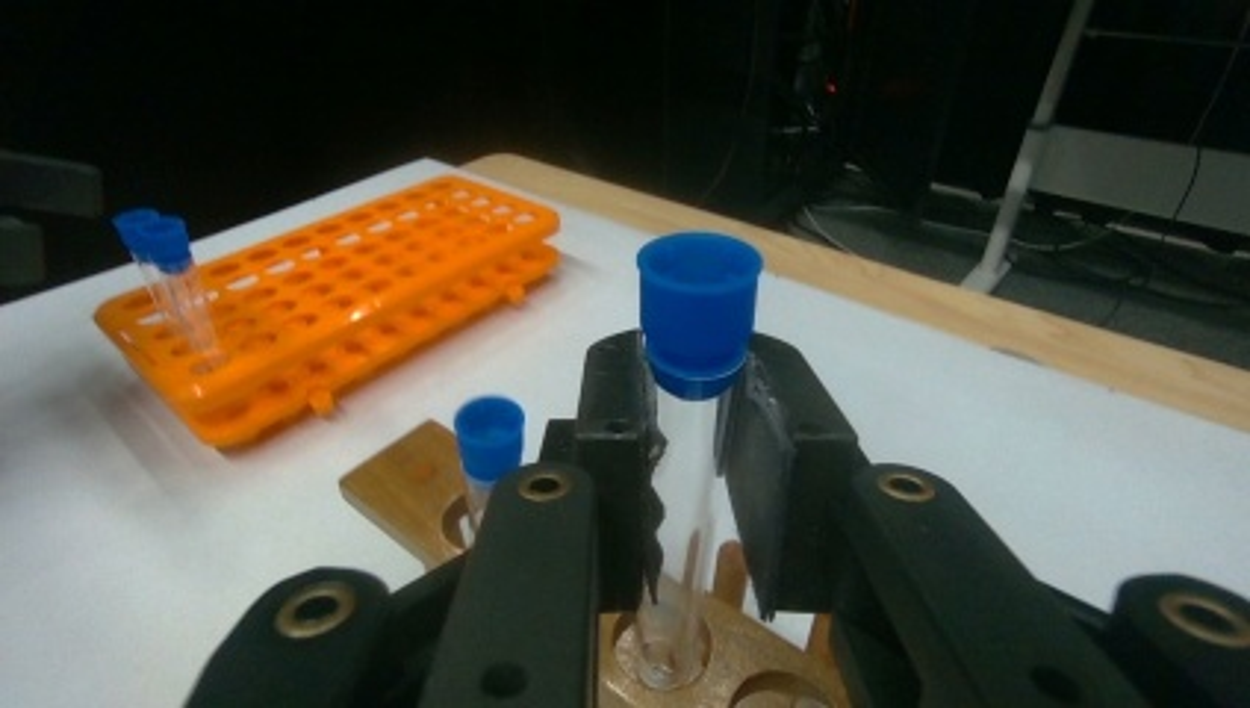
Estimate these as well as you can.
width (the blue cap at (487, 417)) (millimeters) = 14
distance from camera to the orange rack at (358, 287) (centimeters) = 35.3
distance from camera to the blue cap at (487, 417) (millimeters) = 152
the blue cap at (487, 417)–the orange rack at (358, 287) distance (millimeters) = 237
